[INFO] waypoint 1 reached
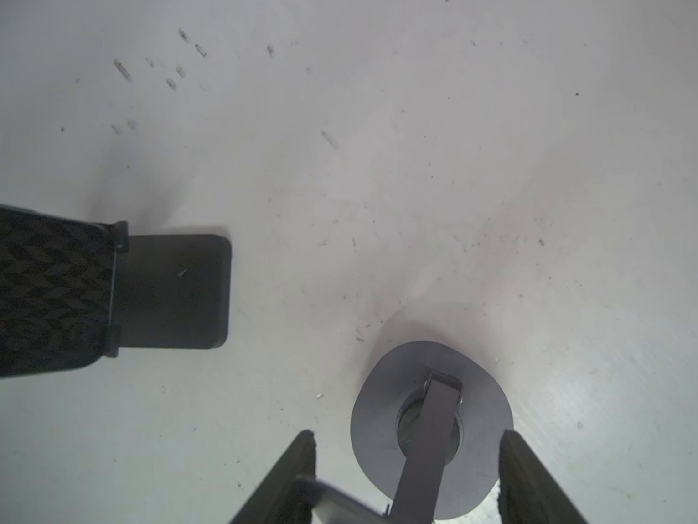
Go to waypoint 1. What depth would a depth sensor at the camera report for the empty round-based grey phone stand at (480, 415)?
15.1 cm
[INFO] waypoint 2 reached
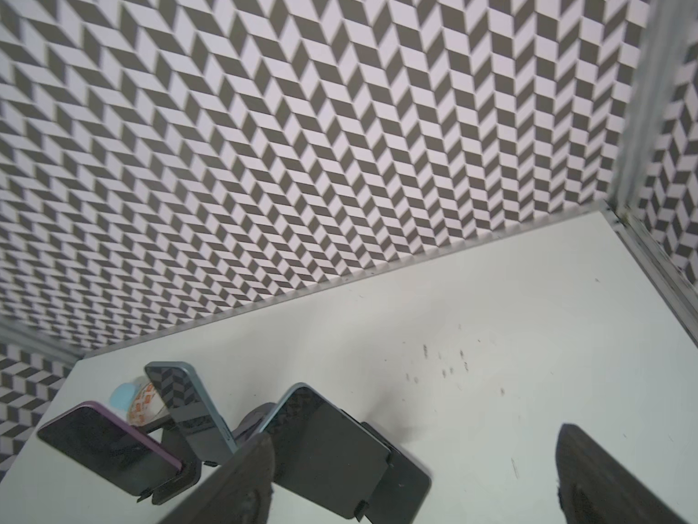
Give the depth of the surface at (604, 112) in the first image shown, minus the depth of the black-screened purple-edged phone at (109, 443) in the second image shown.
-24.1 cm
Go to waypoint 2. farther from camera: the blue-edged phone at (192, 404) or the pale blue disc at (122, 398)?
The pale blue disc
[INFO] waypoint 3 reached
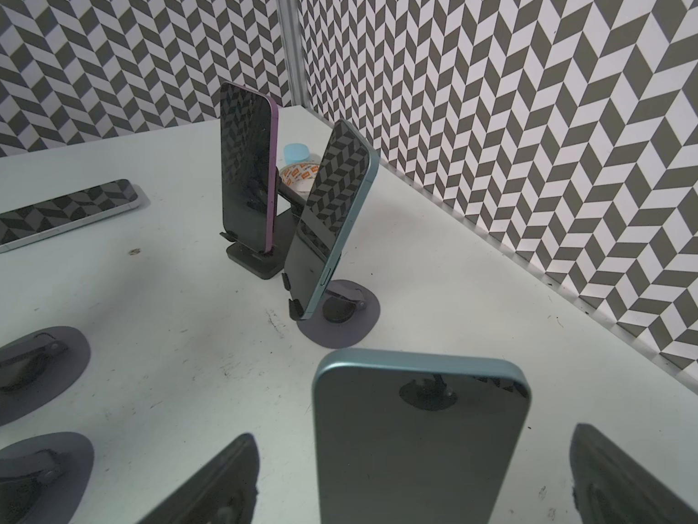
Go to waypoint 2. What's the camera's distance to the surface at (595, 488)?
6.3 cm
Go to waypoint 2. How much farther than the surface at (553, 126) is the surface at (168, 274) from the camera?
24.4 cm
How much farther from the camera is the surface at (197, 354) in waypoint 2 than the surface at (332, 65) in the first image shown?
40.1 cm
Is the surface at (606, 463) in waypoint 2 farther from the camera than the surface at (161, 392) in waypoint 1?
No
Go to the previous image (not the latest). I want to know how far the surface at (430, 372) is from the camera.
39.5 cm
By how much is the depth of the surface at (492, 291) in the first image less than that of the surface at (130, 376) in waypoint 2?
48.6 cm
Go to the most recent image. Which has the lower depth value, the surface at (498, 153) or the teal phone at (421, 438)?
The teal phone at (421, 438)
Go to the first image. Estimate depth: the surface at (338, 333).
19.8 cm
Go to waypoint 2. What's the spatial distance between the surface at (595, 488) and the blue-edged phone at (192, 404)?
39.8 cm
